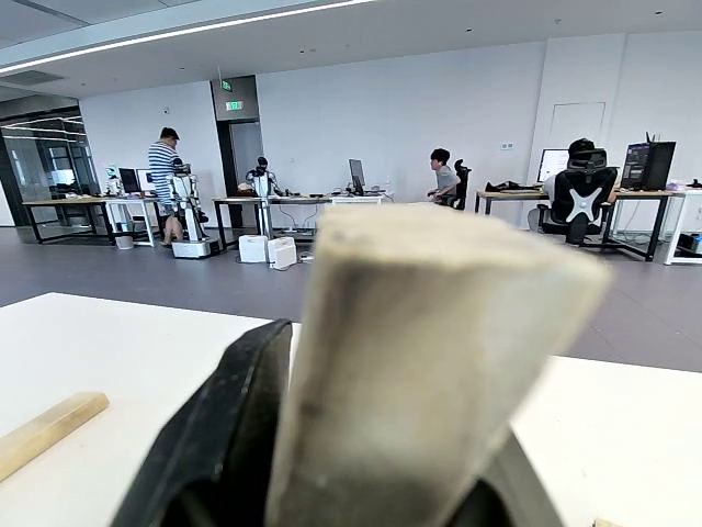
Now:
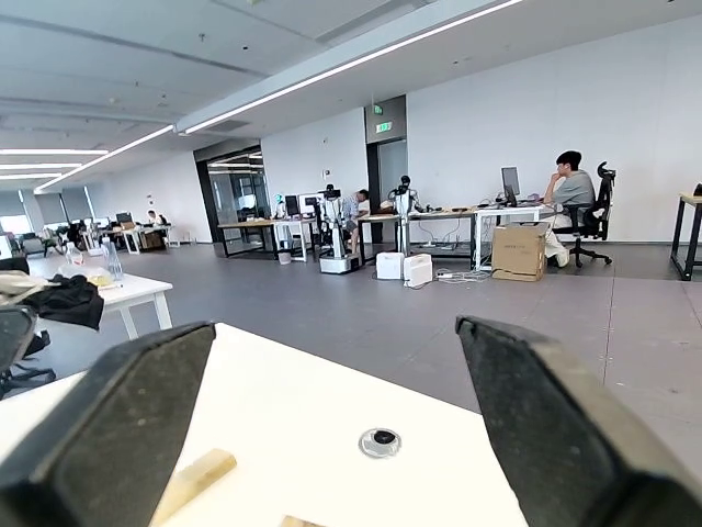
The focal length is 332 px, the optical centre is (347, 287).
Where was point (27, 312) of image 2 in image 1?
out of view
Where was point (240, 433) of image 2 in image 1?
[107, 378]
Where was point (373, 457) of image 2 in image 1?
hidden
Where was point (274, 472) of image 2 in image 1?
[159, 397]
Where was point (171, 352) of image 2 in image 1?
on the gripper
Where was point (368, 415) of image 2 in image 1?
hidden
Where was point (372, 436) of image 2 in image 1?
hidden
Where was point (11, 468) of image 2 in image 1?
on the gripper
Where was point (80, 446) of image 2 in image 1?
on the gripper
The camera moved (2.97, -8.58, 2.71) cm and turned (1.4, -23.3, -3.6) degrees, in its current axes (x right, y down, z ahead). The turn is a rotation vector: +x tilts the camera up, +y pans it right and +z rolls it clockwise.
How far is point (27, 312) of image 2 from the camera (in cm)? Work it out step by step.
Same point in image 1: out of view, so can't triangulate
Depth by eye ≈ 15.4 cm
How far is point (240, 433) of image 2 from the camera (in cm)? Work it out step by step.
Same point in image 1: (107, 378)
Lens distortion: small
With the camera's turn undone = (107, 378) rotated by (-1.4, 23.3, 3.6) degrees = (268, 361)
Disparity in y = 361 - 433 = -72 px
Pixels from centre = 361 - 287 = 74 px
Depth = (focal length * move down - pixels from centre * move ahead) / disparity = (332 * (-8.58) - 74 * 2.71) / (-72) = (-2848.56 - 200.54) / (-72) = -3049.1 / (-72) = 42.3 cm
